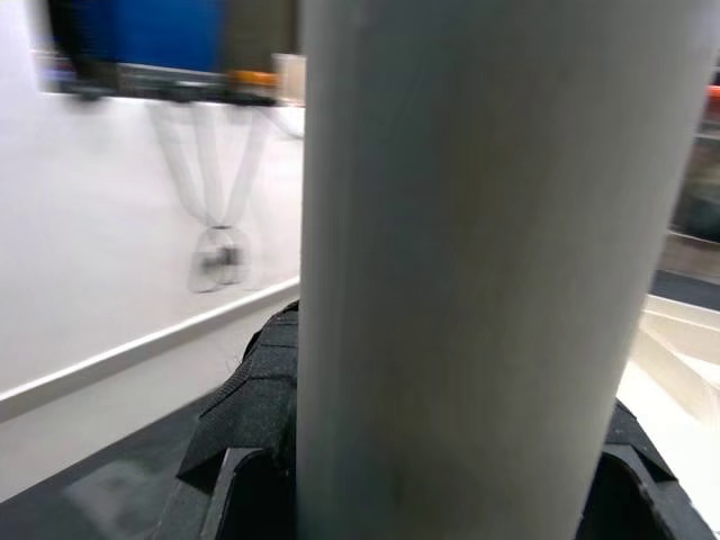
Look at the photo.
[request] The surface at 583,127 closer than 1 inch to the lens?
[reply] no
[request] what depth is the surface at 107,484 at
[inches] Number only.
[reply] 9.5
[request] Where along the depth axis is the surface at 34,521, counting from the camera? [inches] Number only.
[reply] 8.6
